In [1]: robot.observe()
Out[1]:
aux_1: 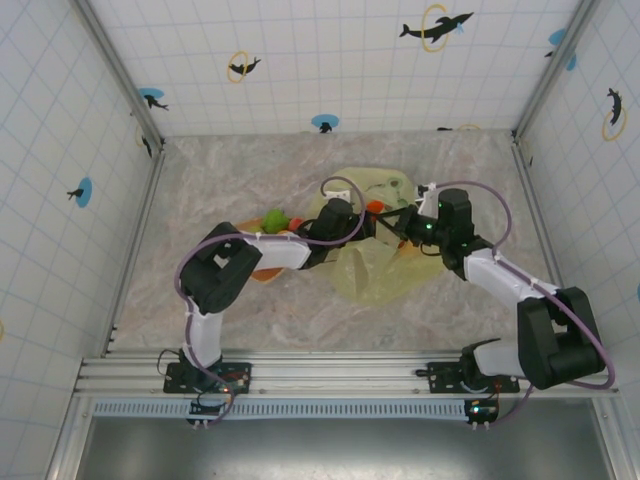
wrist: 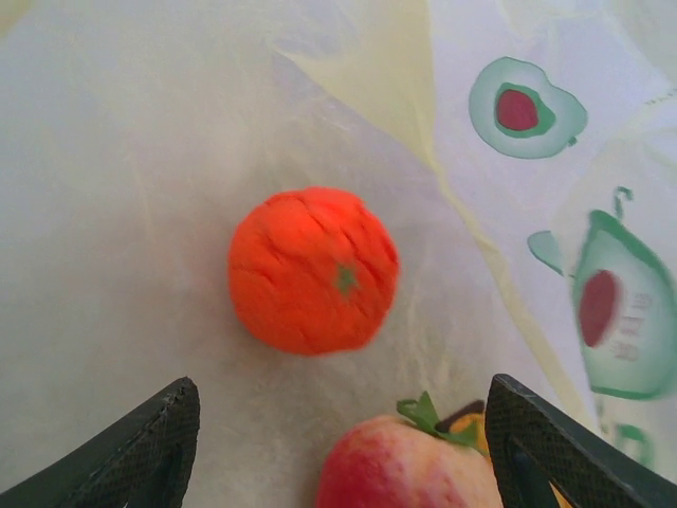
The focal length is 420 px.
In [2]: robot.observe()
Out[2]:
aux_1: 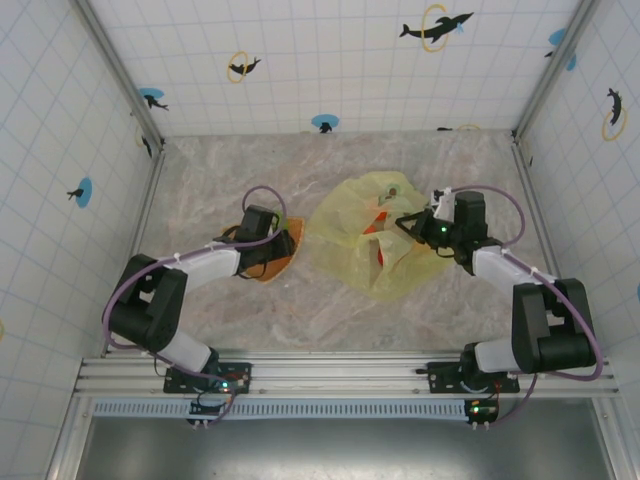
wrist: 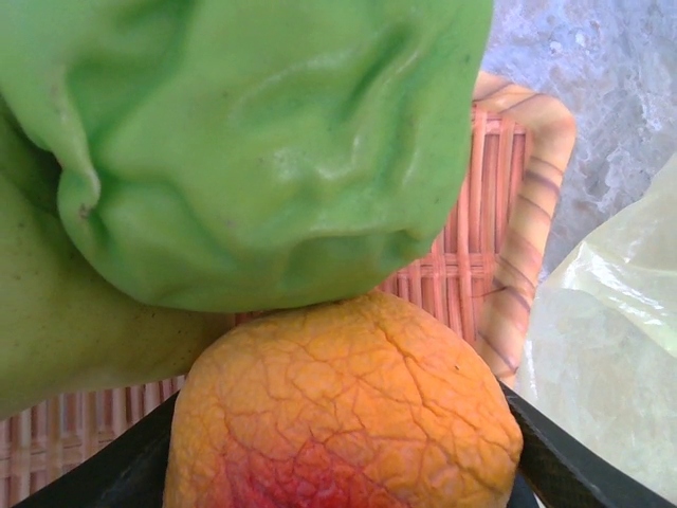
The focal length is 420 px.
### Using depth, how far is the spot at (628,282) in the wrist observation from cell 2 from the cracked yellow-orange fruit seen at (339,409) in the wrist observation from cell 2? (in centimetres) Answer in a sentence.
Measured point to point, the spot at (628,282) in the wrist observation from cell 2 and the cracked yellow-orange fruit seen at (339,409) in the wrist observation from cell 2 are 17.4 cm apart.

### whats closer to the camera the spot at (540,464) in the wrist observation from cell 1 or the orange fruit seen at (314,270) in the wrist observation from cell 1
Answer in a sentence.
The nearer to the camera, of the spot at (540,464) in the wrist observation from cell 1 and the orange fruit seen at (314,270) in the wrist observation from cell 1, is the spot at (540,464) in the wrist observation from cell 1.

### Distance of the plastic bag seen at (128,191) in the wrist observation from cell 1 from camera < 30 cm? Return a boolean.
true

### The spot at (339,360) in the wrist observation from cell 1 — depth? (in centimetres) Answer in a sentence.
The distance between the camera and the spot at (339,360) in the wrist observation from cell 1 comes out to 18.0 cm.

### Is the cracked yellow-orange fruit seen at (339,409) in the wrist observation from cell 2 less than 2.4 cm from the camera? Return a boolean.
false

